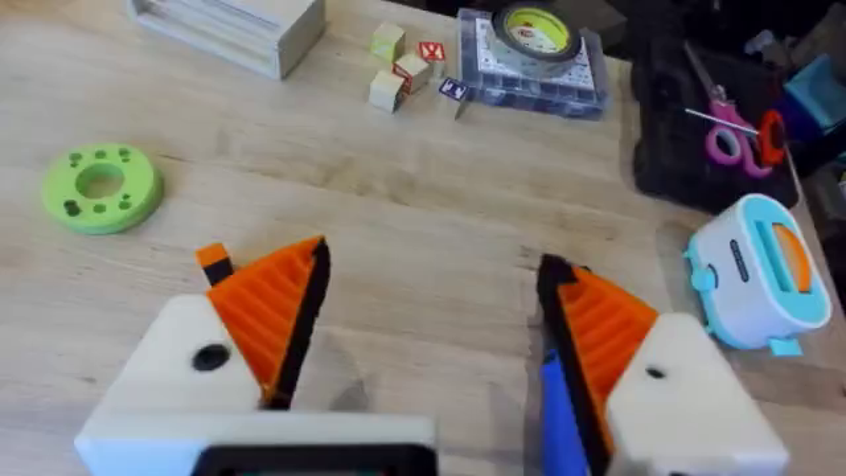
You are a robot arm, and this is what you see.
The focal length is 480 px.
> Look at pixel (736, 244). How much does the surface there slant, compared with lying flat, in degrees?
86°
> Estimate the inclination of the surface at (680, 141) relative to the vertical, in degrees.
81°
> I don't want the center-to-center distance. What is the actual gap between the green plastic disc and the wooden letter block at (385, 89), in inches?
9 inches
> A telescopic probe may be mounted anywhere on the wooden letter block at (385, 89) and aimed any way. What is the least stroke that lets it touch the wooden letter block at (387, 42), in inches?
2 inches
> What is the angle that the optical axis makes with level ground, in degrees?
60°
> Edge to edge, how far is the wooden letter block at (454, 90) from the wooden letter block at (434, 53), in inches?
1 inch
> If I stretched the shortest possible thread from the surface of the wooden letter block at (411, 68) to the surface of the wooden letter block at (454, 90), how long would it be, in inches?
1 inch
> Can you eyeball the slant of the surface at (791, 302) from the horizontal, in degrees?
1°
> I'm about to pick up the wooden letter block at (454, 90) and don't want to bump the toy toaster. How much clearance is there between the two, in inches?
11 inches
